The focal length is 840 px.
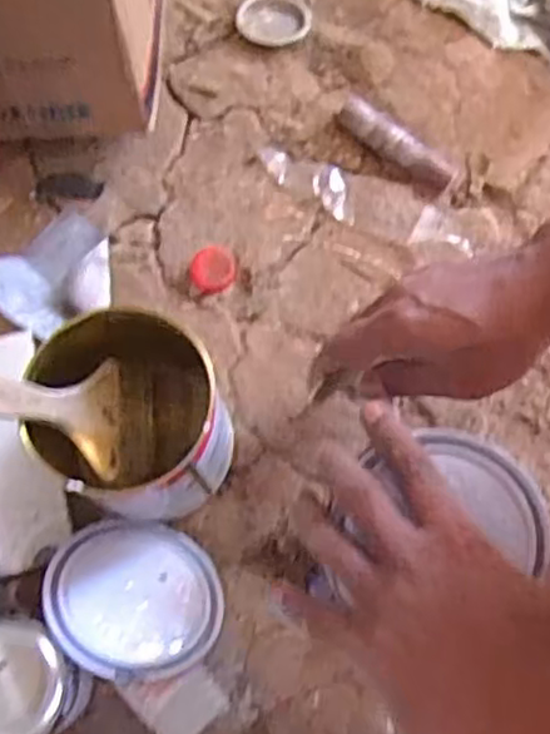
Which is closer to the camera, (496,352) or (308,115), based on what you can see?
(496,352)

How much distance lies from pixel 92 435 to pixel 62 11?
253 millimetres

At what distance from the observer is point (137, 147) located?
622mm

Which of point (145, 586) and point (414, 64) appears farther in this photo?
point (414, 64)

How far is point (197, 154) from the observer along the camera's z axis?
62.5 cm

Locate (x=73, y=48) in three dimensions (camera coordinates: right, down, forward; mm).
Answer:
(-128, -202, 525)

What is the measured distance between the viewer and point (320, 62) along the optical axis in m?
0.662

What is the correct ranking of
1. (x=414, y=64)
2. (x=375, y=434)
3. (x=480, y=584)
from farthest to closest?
(x=414, y=64) → (x=375, y=434) → (x=480, y=584)

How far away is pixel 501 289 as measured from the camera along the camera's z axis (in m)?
0.421

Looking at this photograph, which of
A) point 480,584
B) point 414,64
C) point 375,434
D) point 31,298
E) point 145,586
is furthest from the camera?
point 414,64

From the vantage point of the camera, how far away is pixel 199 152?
2.052ft

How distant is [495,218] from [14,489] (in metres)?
0.380

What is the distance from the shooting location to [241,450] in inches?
21.81

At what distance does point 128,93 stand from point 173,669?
0.371 metres

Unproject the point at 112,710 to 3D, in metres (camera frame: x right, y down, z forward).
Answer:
(-0.097, 0.205, 0.503)

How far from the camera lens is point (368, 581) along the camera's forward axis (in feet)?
1.237

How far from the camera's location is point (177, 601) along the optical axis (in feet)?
1.625

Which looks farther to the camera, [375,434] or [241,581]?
[241,581]

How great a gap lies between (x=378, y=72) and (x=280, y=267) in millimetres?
186

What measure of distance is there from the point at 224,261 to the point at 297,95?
0.511 ft

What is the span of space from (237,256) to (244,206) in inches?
1.60

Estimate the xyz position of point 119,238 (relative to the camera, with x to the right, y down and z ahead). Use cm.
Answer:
(-11.3, -9.3, 60.5)

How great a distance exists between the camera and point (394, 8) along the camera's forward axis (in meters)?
0.671
